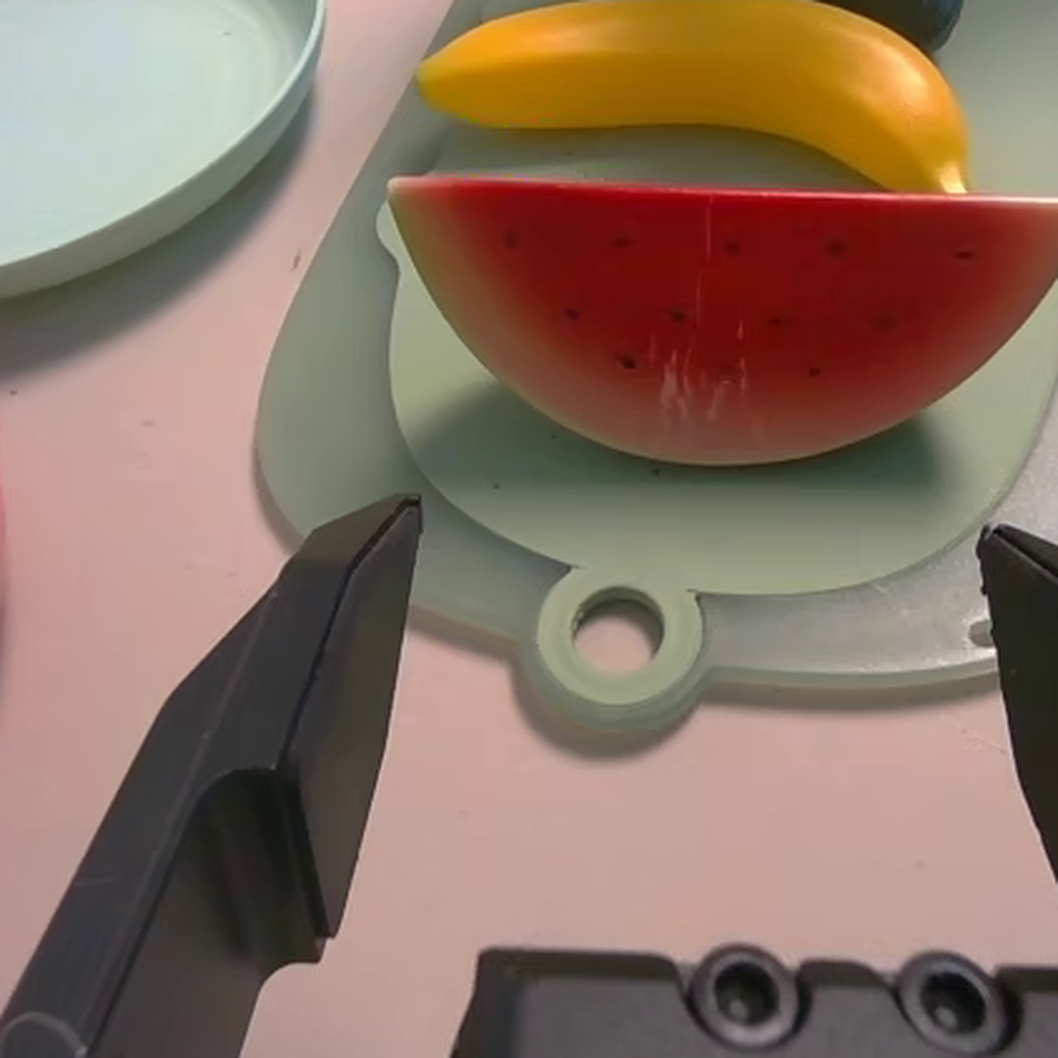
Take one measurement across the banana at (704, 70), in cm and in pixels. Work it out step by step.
Real span ≈ 13.6 cm
Edges: (466, 33), (961, 111)
Apparent span = √((961 − 466)² + (111 − 33)²) = 501 px
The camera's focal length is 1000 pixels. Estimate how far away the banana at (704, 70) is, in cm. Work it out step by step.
Depth = focal length × real span / apparent span = 1000 × 13.6 / 501 = 27.1 cm
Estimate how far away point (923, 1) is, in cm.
28.6
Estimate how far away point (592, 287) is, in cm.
19.1
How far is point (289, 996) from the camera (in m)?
0.180
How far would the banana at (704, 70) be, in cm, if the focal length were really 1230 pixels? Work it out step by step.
Depth = focal length × real span / apparent span = 1230 × 13.6 / 501 = 33.4 cm
